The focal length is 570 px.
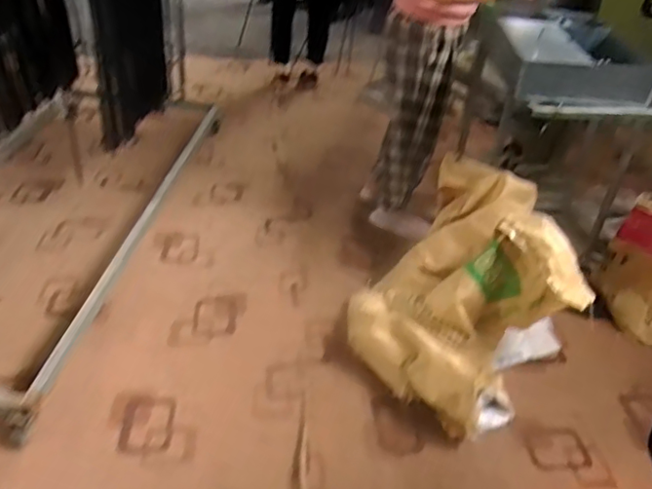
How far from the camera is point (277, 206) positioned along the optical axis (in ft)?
8.372

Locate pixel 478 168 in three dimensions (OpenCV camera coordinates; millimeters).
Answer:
(517, -260, 1937)

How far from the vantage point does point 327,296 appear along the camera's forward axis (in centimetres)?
207.8

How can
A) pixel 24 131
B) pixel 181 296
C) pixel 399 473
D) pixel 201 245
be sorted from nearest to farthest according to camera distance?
pixel 399 473 < pixel 181 296 < pixel 201 245 < pixel 24 131

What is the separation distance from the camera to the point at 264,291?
2089mm

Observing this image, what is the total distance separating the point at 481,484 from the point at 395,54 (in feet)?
4.432

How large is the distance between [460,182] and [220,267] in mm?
933

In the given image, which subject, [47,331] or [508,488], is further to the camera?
[47,331]

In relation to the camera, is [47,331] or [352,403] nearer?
[352,403]

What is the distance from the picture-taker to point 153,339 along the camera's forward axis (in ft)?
6.004

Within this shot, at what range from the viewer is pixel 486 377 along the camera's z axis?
1813 millimetres

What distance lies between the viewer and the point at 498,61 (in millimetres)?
2490

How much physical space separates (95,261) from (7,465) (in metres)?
0.913

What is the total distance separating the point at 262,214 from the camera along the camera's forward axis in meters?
2.486

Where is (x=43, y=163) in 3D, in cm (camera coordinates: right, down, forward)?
(-127.9, -36.8, 258.7)

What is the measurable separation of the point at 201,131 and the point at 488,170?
4.348 feet

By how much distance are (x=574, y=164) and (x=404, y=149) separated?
2.928 feet

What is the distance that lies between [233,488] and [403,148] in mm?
1318

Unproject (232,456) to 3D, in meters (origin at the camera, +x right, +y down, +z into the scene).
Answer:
(-0.252, 0.572, 1.541)

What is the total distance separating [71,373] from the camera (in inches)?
65.21

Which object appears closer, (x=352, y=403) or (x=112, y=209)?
(x=352, y=403)

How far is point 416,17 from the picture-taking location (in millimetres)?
1799

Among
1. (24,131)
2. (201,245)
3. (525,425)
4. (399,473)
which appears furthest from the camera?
(24,131)
